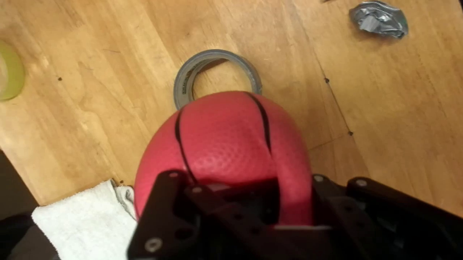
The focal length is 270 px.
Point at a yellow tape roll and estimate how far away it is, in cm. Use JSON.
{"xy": [12, 68], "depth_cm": 34.3}
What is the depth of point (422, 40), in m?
0.278
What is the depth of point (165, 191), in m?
0.110
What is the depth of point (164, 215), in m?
0.097
